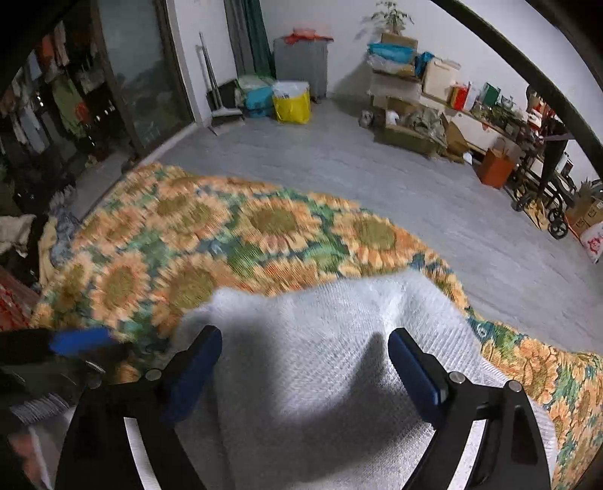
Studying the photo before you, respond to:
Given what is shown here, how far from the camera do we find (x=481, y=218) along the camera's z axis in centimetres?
115.1

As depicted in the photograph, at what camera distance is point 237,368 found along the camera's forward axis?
0.11 m

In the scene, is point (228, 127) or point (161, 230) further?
point (228, 127)

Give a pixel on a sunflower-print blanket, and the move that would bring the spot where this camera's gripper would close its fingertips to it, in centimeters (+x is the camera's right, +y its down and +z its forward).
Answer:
[271,222], offset (-3.2, -7.5, 9.4)

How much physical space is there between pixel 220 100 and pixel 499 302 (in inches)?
101.46

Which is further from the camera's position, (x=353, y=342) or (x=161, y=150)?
(x=161, y=150)

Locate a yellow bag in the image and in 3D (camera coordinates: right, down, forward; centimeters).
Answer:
[292,104], at (-8.6, -126.6, 155.3)

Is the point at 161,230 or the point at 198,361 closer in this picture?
the point at 198,361

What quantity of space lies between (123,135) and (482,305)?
289.6 centimetres

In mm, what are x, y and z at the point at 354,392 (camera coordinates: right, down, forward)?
(26, 65, 102)

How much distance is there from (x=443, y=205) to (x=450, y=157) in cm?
63.2

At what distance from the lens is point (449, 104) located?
1.23 m

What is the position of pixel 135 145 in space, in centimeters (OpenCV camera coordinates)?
(-146.5, -102.1, 144.9)

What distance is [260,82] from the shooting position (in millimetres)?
1766

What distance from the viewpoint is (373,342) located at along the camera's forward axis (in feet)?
0.39

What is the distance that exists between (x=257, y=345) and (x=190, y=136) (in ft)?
7.71

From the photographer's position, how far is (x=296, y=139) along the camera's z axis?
5.233 feet

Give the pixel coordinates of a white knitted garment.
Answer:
[339, 302]

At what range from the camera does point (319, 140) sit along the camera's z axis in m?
1.57

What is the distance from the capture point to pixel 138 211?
239 millimetres
